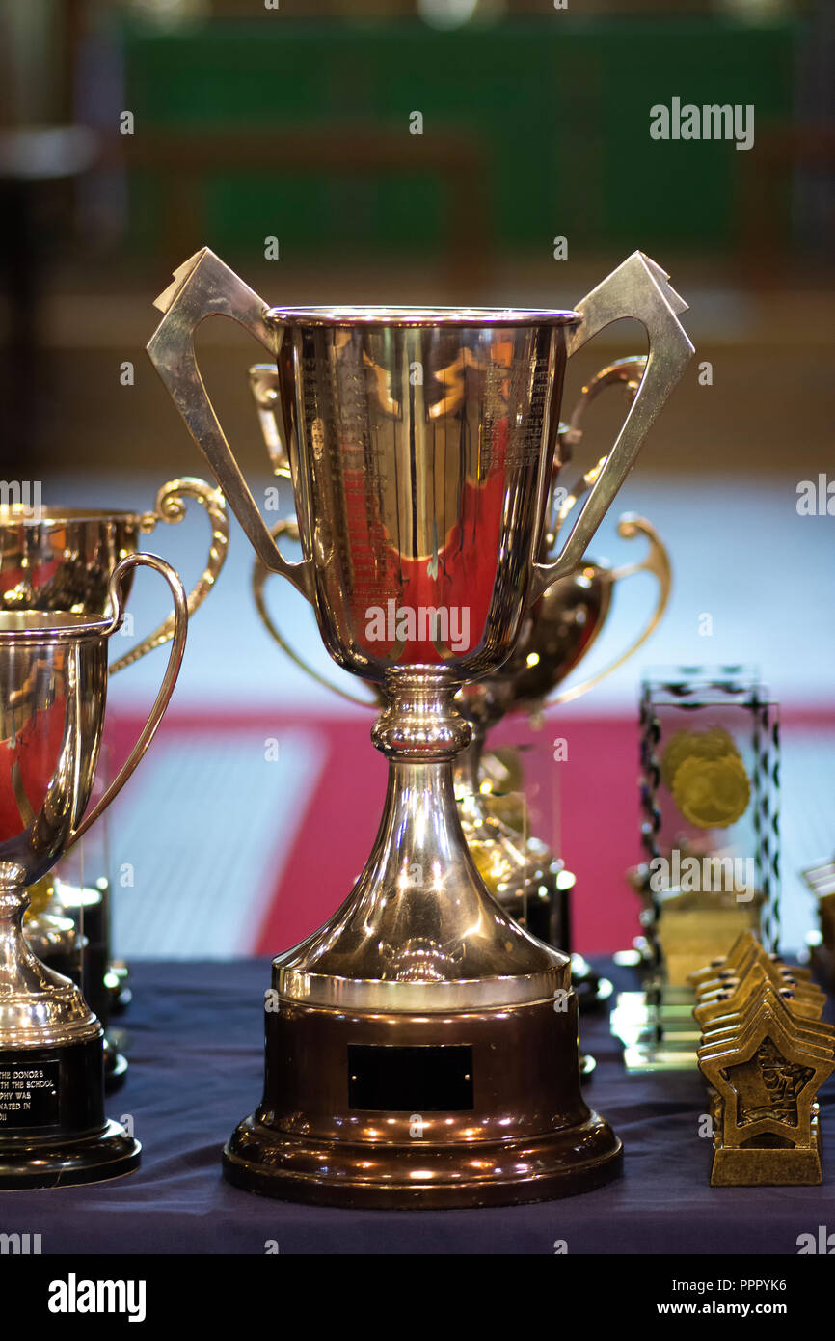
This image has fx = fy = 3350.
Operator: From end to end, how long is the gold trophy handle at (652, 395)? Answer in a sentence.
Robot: It comes to about 0.5 ft.
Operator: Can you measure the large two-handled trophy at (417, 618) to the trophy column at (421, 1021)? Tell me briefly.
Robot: Around 0.5 ft.
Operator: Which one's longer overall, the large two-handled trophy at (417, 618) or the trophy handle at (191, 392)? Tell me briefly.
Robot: the large two-handled trophy
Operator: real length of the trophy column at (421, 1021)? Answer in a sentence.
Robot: It's 0.7 ft long.
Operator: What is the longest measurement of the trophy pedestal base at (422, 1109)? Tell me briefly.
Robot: Roughly 0.5 ft.
